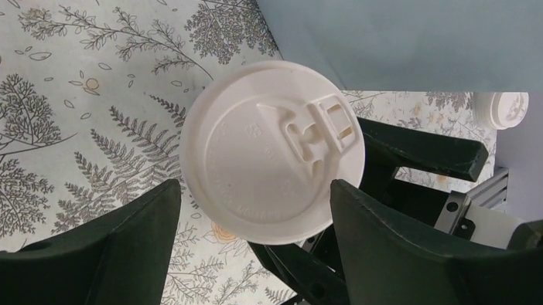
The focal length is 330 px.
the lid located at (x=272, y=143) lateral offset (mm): right by 7
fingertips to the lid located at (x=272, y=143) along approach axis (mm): 13
